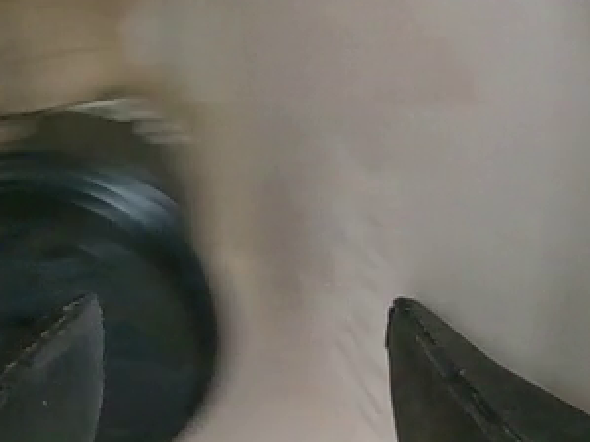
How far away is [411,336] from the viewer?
126mm

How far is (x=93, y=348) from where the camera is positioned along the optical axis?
13.8cm

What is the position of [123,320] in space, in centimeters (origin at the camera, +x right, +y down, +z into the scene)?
(-3.9, 2.3, 17.7)

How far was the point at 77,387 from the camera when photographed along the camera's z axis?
0.422 feet

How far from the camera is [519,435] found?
83 millimetres

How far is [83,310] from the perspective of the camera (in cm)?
13.7

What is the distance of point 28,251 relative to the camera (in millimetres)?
168

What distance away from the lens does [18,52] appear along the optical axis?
21.4 cm

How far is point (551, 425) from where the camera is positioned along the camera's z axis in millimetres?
87

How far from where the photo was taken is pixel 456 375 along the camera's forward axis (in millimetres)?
104
